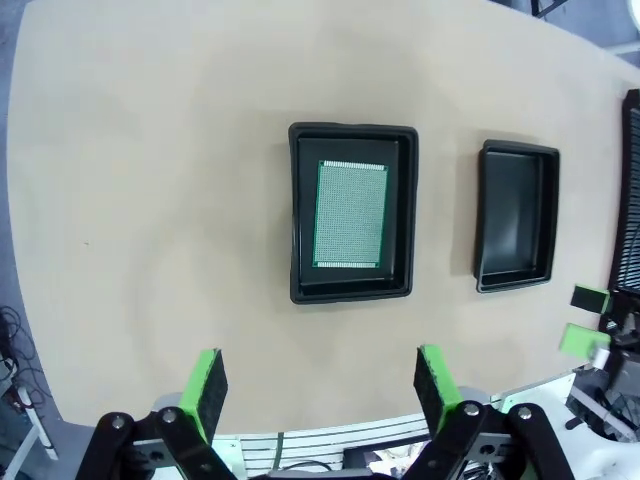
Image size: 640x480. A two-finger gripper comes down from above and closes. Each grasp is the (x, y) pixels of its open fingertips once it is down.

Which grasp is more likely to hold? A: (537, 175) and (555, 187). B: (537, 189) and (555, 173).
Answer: B

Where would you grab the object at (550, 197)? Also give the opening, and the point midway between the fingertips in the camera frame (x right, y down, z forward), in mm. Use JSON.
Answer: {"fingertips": [[491, 298], [512, 259]], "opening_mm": 61, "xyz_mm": [251, 48, 452]}

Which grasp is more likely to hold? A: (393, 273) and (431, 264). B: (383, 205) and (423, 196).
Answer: B

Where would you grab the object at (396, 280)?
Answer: [[384, 215], [420, 215]]

